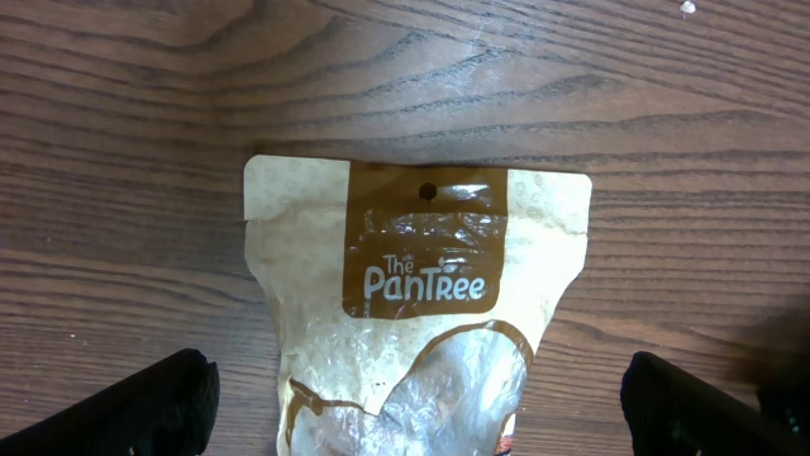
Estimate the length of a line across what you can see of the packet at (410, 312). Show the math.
Real size ≈ 13.6 cm
Edge pixels: (270, 305), (549, 320)
Size in pixels = √((549 − 270)² + (320 − 305)²) = 279 px
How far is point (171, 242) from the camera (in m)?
0.189
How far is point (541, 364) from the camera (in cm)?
23.7
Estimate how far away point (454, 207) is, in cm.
17.6
